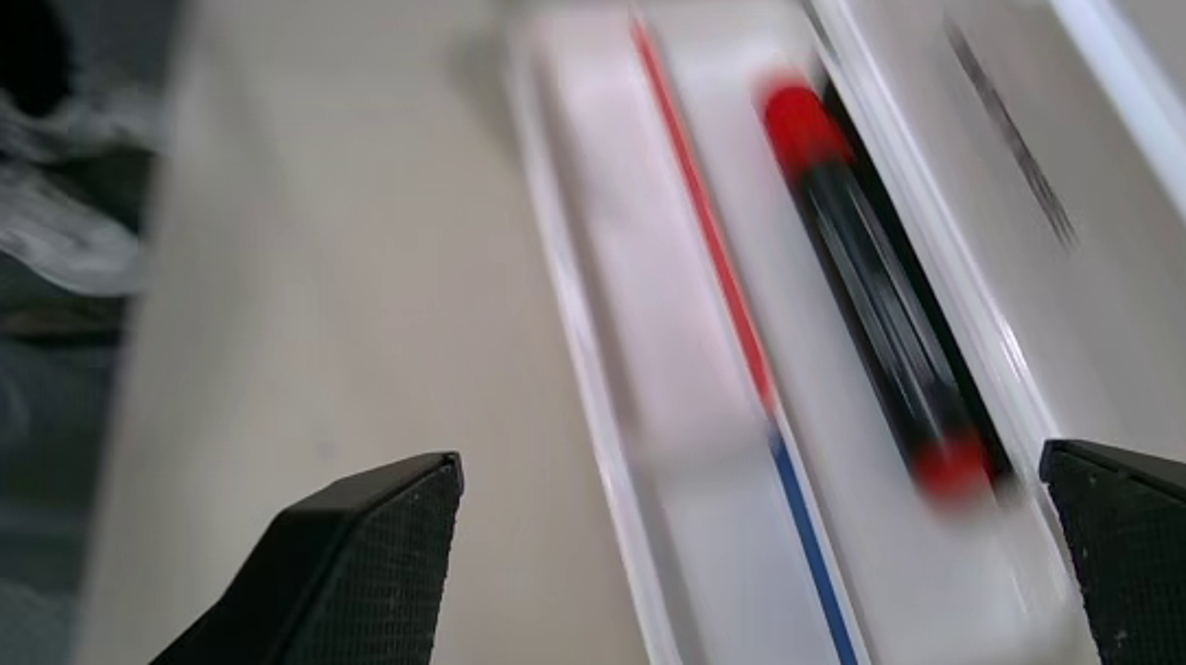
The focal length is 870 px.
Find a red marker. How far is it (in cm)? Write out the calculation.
Position in the image: (900, 348)
Endpoints: (839, 302), (904, 274)
Size in the image = sqrt((904 - 839)^2 + (302 - 274)^2) = 71 px
Physical size ≈ 1.7 cm
Depth = focal length * physical size / size in the image = 870 * 1.7 / 71 = 20.8 cm
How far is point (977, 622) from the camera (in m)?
0.188
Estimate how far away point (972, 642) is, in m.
0.186
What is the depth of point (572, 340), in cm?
21.9
